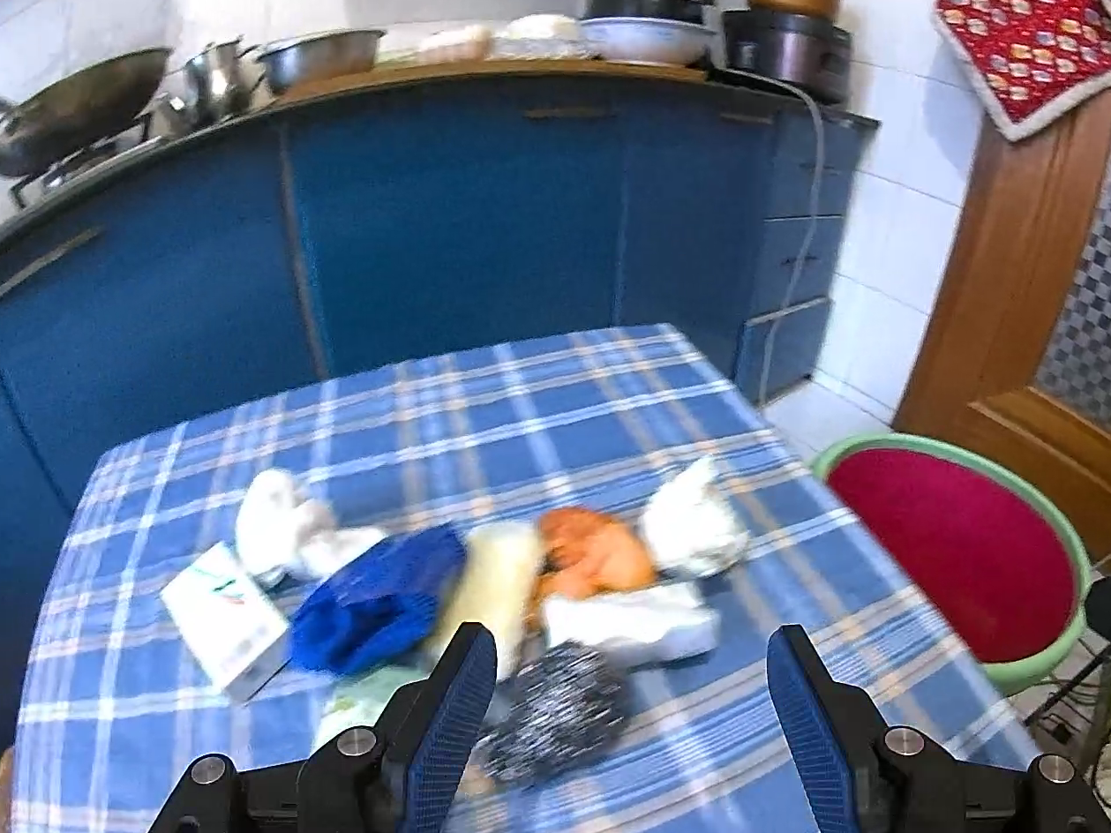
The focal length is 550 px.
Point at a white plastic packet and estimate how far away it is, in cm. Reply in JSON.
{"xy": [690, 528], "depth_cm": 24.8}
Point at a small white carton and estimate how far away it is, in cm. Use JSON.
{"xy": [234, 631], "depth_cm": 20.8}
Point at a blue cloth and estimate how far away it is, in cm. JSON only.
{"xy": [376, 607], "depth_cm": 19.9}
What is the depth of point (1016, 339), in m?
0.973
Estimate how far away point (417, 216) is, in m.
0.535
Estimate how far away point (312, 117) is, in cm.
37.8
